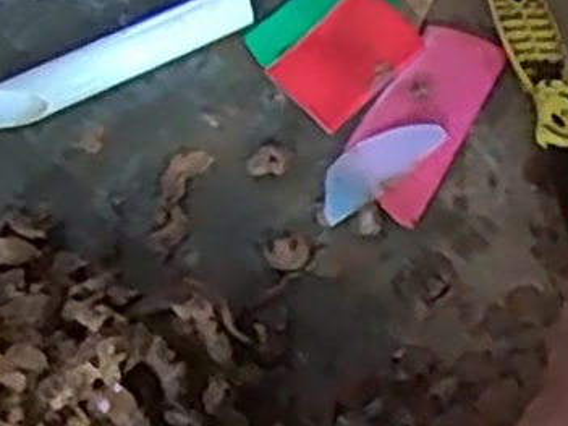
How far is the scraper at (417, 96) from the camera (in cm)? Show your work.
Opposite edges: (479, 36), (383, 210)
Physical size ≈ 9.6 cm
Size in pixels = sqrt((479 - 383)^2 + (210 - 36)^2) = 199 px
Focal length ≈ 1110 px
Distance from the camera = focal length * physical size / size in pixels = 1110 * 9.6 / 199 = 53.5 cm
